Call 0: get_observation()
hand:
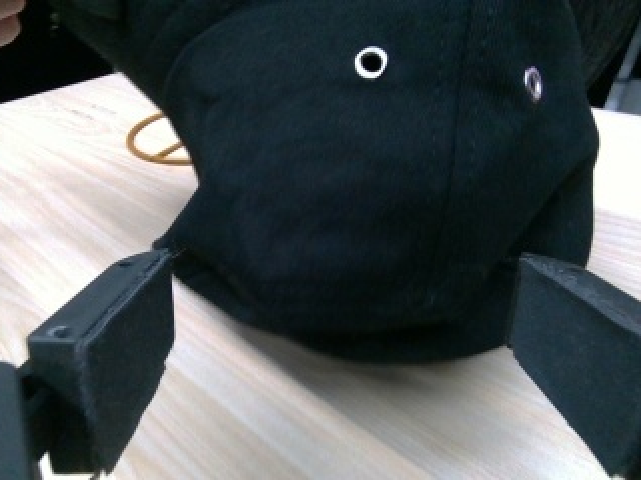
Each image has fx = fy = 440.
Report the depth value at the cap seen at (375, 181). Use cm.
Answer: around 12.2 centimetres
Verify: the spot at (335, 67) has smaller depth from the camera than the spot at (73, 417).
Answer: no
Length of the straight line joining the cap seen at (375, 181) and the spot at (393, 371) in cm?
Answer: around 11.4 centimetres
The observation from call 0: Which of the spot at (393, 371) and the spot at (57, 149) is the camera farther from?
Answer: the spot at (57, 149)
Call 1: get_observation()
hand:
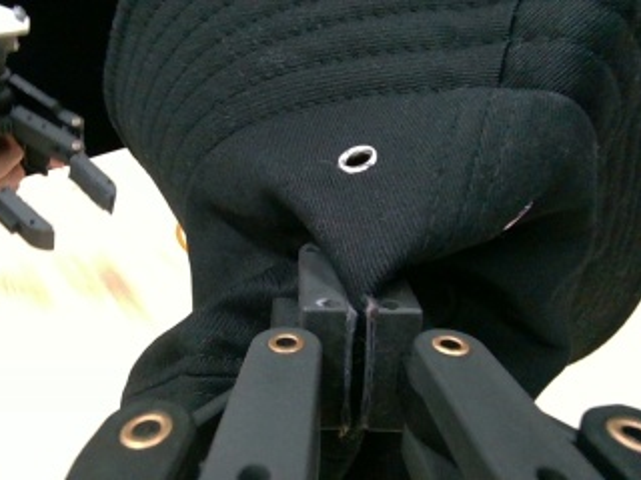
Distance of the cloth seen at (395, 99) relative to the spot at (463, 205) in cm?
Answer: around 2.6 centimetres
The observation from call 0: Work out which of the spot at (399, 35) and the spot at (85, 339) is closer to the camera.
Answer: the spot at (85, 339)
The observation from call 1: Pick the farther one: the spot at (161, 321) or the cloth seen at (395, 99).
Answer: the spot at (161, 321)
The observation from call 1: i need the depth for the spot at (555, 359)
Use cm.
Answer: around 11.0 centimetres
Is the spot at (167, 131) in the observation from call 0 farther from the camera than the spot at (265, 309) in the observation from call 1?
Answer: yes
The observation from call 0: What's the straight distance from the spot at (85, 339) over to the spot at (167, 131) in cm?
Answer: around 42.7 centimetres
